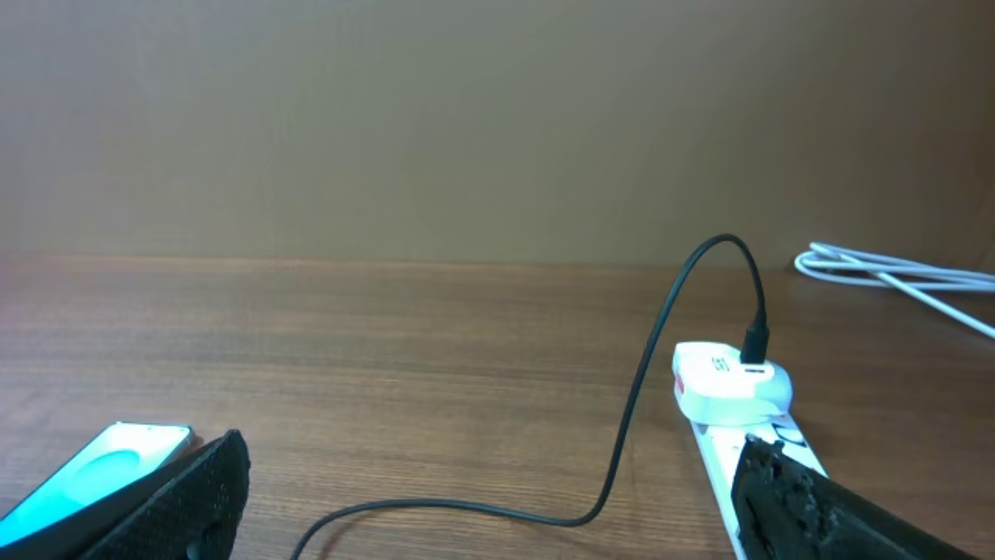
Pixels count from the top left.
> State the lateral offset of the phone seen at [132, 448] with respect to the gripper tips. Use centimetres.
left 24.9
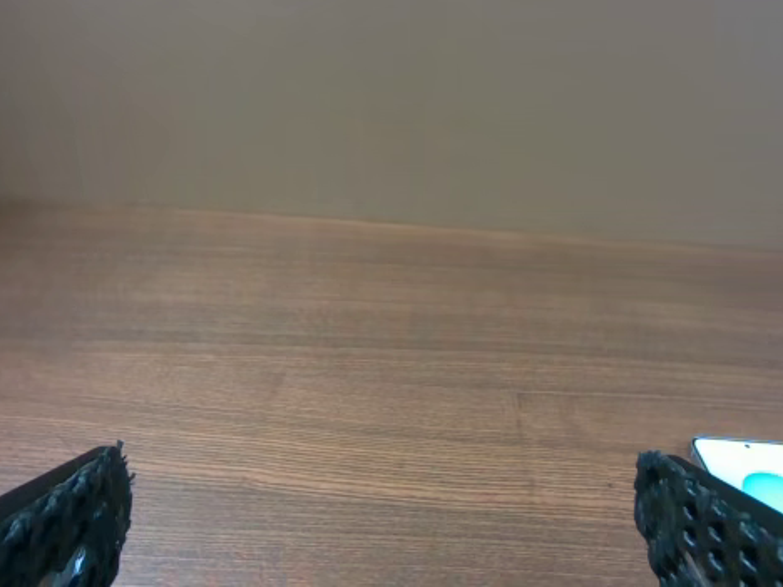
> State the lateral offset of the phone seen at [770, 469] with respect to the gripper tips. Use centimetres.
right 22.7
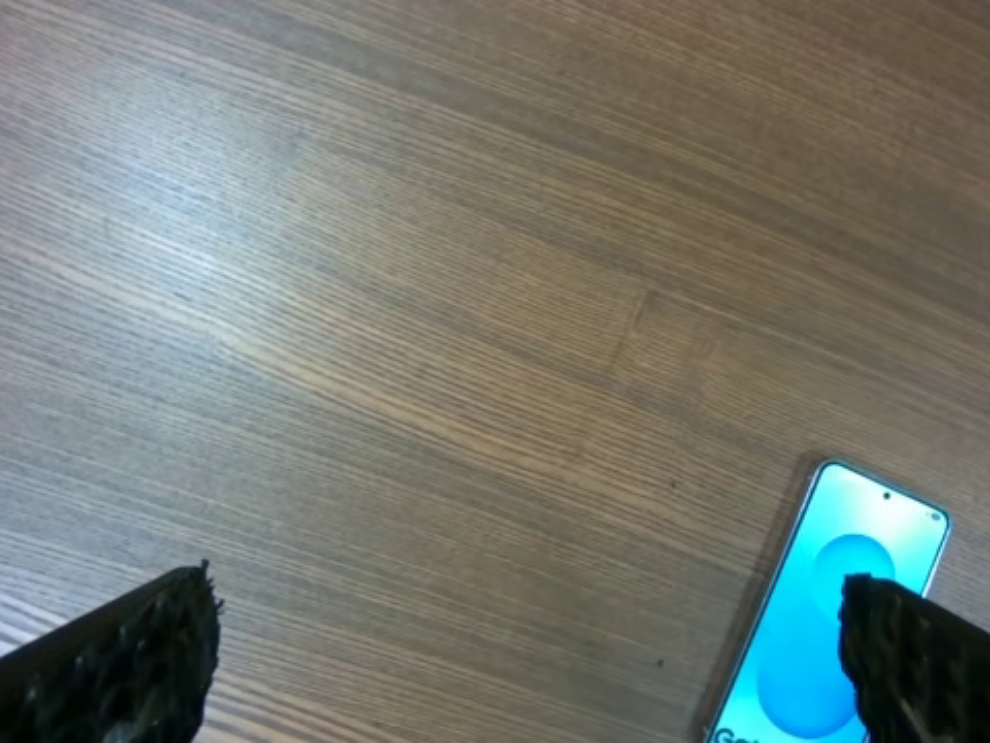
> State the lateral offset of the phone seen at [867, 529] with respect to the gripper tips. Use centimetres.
right 14.9
